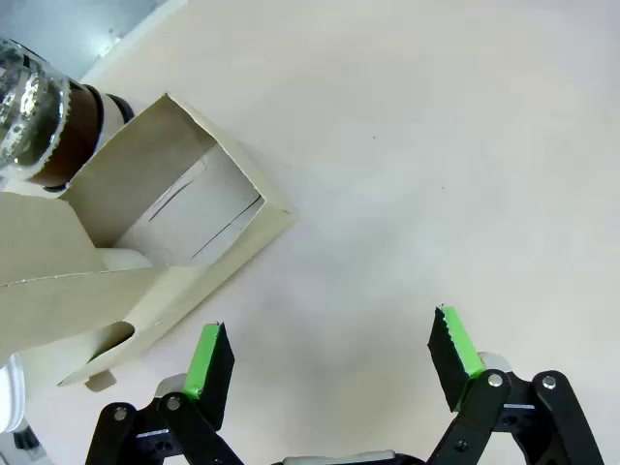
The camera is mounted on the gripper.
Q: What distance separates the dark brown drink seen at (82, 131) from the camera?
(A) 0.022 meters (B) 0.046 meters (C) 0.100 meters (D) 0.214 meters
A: (D) 0.214 meters
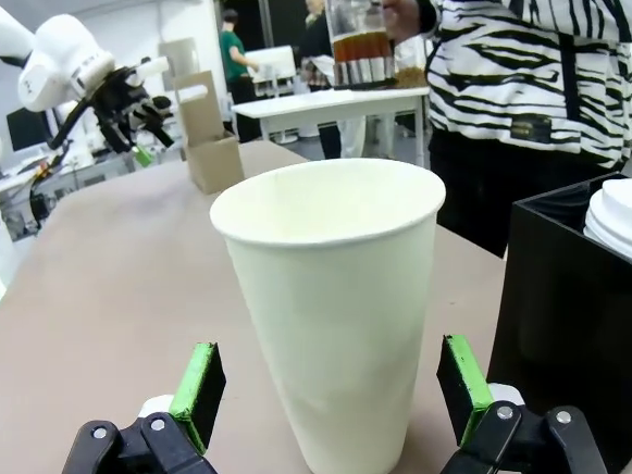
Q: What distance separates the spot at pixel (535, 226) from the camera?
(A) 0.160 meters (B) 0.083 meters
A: (A) 0.160 meters
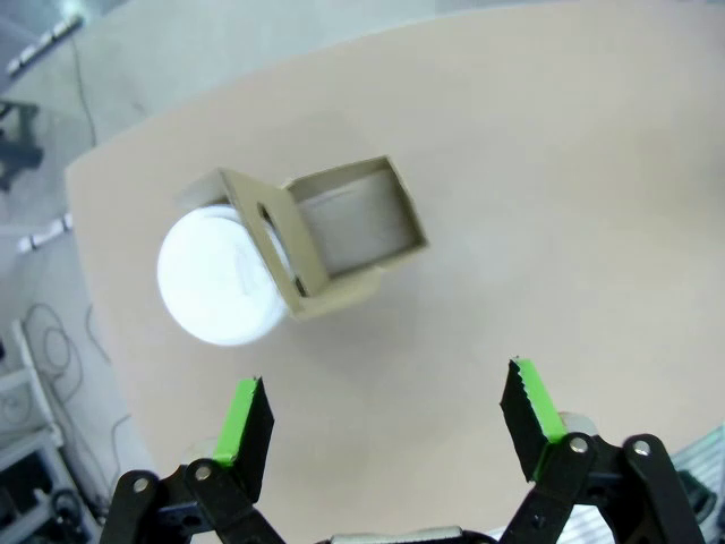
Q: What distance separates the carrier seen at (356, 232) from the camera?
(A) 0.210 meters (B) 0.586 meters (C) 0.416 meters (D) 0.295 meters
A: (C) 0.416 meters
